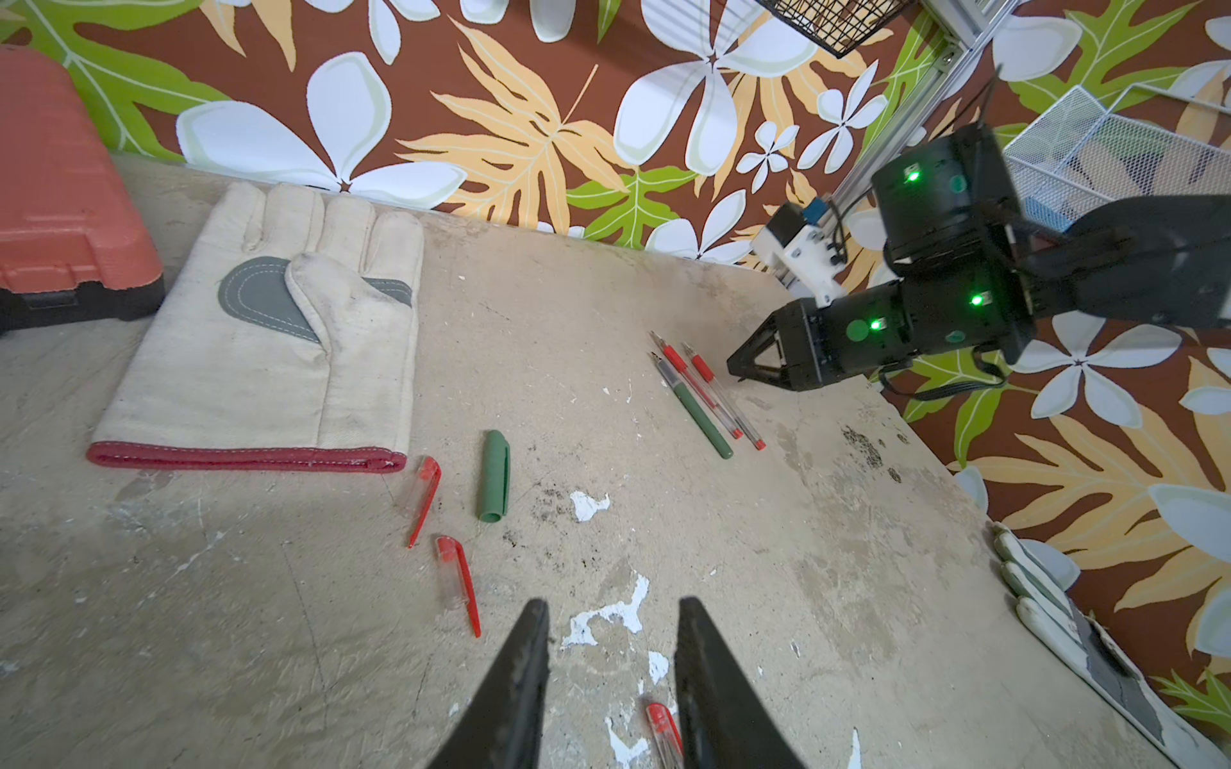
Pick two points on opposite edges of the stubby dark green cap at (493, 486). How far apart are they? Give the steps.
Actual size: about 5.8 cm
Opposite edges: (491, 522), (497, 430)
Apparent size = sqrt((497 - 491)^2 + (522 - 430)^2) = 92 px
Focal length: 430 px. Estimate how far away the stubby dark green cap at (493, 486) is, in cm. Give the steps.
Distance from the camera = focal length * actual size / apparent size = 430 * 5.8 / 92 = 27.1 cm
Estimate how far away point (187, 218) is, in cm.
30.2
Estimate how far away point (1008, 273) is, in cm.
26.6
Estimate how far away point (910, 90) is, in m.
0.642
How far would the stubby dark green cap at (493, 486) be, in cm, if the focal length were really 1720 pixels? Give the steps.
Distance from the camera = focal length * actual size / apparent size = 1720 * 5.8 / 92 = 108.4 cm
